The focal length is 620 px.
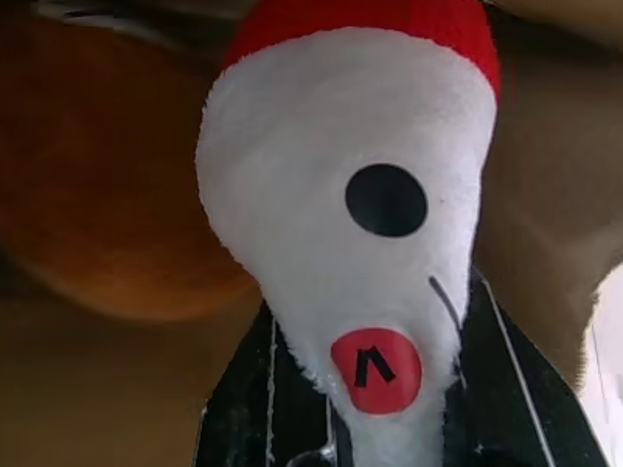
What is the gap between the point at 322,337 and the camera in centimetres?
6.7

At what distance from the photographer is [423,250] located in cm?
6.5

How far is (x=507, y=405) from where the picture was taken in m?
0.063

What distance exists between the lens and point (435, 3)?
75 mm

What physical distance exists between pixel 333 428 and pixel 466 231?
0.026 metres

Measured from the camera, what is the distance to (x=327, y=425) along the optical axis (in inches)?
2.50

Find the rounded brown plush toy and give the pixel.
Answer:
[81, 193]

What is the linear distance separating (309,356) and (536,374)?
0.079 ft

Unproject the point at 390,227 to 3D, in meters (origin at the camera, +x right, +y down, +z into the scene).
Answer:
(0.008, -0.001, 0.065)

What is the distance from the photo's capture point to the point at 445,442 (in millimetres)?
65

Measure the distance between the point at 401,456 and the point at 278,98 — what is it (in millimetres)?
42

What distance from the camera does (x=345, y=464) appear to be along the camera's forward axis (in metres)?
0.064

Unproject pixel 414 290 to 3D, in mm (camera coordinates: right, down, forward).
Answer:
(11, 6, 65)

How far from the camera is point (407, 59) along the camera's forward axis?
7.0 centimetres
